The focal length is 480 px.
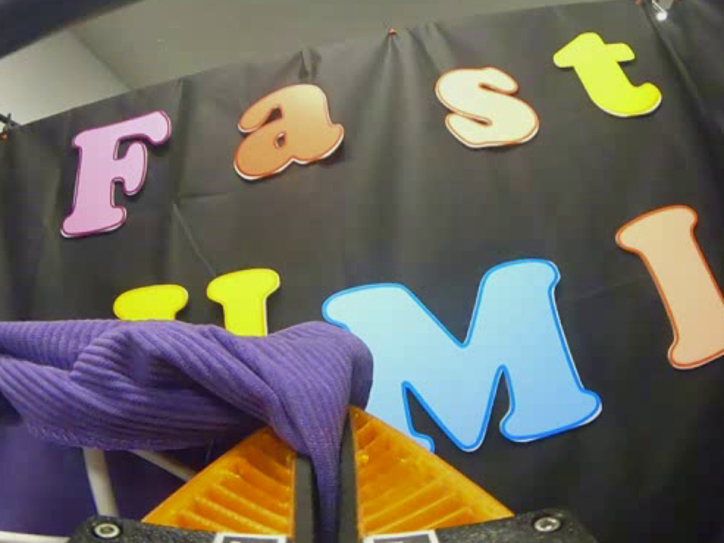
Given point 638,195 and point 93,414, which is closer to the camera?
point 93,414

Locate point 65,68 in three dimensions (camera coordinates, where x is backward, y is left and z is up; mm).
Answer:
(-1947, 1613, 1187)

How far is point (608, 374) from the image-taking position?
607 millimetres

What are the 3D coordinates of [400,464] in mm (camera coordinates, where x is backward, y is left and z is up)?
(-111, -10, -57)

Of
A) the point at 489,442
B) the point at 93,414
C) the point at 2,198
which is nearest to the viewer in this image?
the point at 93,414

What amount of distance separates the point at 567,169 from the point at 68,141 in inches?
44.12

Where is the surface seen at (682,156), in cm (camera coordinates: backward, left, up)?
(-69.1, -59.0, 20.3)

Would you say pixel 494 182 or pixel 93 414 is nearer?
pixel 93 414

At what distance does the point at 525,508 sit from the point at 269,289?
54.9 centimetres

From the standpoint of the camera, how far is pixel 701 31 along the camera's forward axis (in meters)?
0.658

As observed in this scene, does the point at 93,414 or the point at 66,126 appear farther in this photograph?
the point at 66,126

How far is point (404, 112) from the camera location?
0.826 metres

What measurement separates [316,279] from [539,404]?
40.0cm

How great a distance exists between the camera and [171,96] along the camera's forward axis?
0.969 metres

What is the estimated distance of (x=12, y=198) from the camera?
91.6 cm

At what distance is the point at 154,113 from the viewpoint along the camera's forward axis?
3.111ft

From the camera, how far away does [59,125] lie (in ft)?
3.251

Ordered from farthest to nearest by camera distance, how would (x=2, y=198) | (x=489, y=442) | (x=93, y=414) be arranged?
(x=2, y=198) → (x=489, y=442) → (x=93, y=414)

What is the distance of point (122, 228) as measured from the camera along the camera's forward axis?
2.773ft

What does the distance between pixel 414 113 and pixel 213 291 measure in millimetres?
513

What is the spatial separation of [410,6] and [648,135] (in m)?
1.927

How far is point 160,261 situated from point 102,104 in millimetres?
576

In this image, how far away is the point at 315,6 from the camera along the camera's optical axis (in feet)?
6.699
